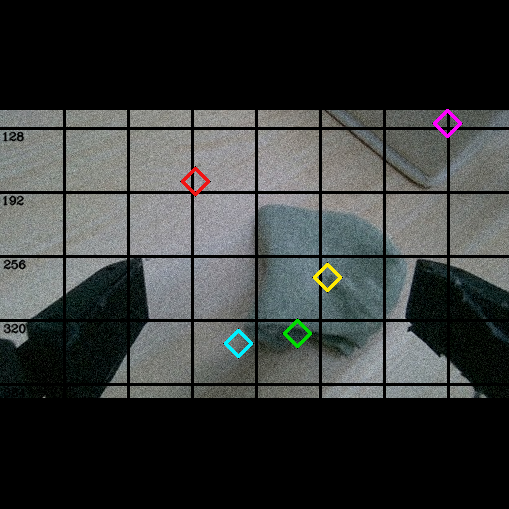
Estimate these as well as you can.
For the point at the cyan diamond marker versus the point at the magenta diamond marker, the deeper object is the point at the magenta diamond marker.
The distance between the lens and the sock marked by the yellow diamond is 143 mm.
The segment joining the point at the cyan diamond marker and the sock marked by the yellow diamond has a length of 60 mm.
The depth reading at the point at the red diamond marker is 192 mm.
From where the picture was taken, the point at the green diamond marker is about 136 mm away.
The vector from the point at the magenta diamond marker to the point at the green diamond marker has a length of 170 mm.
